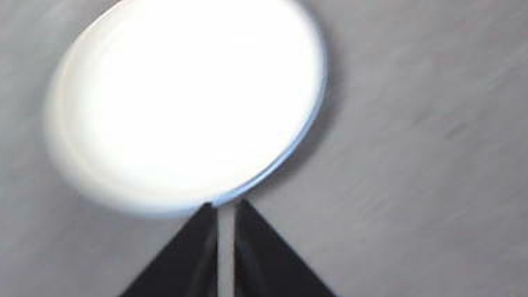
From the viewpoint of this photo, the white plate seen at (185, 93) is 19.2 in away.
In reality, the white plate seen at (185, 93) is 8.8 in wide.
